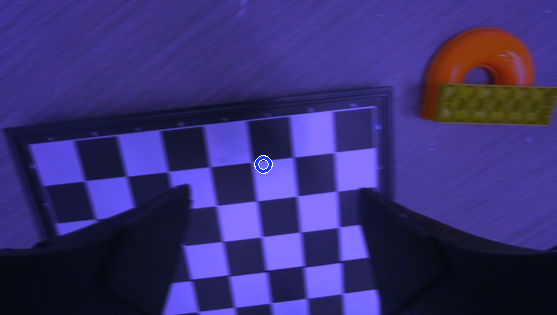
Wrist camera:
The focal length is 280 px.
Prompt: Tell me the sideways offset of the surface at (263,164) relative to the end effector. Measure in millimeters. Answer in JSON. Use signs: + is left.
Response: {"left_mm": 10}

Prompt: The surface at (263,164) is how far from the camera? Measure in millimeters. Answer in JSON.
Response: {"answer_mm": 242}

